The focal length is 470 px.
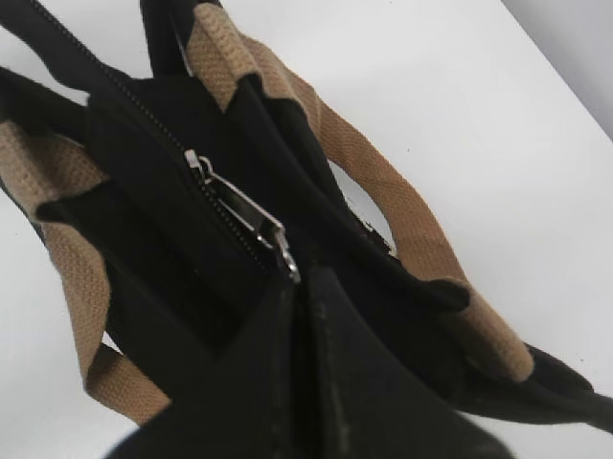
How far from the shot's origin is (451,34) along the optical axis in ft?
1.221

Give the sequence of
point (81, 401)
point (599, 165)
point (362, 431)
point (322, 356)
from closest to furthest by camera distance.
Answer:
point (362, 431), point (322, 356), point (81, 401), point (599, 165)

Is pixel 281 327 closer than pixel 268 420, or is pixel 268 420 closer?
pixel 268 420

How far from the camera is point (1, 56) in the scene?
1.187 feet

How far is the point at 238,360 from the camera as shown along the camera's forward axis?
0.079 m

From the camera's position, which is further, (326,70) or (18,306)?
(326,70)

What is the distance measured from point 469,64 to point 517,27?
0.054 meters

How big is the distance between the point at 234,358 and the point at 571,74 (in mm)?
398

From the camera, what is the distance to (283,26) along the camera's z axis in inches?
14.67

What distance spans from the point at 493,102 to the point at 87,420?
0.358 meters

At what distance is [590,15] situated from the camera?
0.368 m

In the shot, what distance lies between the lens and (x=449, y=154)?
0.349 metres

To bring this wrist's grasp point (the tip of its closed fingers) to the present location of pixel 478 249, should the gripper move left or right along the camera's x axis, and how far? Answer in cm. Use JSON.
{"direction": "right", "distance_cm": 12.1}

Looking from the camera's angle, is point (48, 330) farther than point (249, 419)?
Yes

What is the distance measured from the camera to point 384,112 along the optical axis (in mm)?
356

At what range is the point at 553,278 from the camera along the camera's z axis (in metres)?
0.327

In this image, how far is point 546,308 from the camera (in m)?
0.321

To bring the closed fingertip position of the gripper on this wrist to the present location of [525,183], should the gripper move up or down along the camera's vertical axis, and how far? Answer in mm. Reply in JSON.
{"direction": "up", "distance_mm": 47}

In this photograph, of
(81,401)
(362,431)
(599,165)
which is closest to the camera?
(362,431)

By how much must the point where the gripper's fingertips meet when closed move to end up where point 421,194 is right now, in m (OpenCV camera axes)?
(0.084, -0.038, 0.221)

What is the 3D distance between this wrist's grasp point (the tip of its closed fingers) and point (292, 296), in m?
0.021

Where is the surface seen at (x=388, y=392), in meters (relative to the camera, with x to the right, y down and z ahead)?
(0.012, 0.027, 0.070)

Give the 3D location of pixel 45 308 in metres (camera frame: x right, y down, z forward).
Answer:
(-0.176, 0.064, 0.317)

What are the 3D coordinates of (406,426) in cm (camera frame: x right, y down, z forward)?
(1.2, 2.7, 6.0)

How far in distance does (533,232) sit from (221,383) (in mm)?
314

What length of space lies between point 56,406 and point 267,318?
278 mm

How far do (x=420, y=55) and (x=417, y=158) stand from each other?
8.4 centimetres
